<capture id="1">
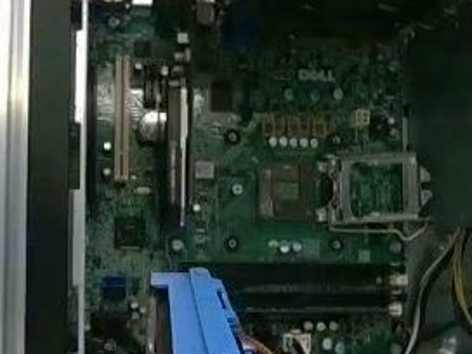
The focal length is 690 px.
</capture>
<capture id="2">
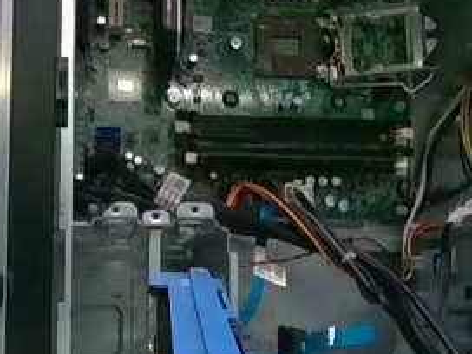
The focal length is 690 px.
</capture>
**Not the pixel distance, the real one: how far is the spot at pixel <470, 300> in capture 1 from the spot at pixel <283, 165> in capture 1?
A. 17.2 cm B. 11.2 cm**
A. 17.2 cm

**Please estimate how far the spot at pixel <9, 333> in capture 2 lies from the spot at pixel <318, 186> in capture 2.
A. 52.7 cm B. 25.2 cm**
B. 25.2 cm

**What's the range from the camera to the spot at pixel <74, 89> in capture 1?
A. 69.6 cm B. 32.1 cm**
B. 32.1 cm

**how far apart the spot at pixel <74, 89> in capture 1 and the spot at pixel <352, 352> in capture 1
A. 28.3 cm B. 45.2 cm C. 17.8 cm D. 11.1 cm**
A. 28.3 cm

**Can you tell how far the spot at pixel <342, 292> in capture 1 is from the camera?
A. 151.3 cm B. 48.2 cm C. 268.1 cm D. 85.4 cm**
B. 48.2 cm

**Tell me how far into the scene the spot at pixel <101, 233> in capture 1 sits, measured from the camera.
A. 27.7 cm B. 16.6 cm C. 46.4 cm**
C. 46.4 cm

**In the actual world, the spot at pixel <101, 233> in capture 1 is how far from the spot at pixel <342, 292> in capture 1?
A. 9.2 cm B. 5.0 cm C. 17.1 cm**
C. 17.1 cm

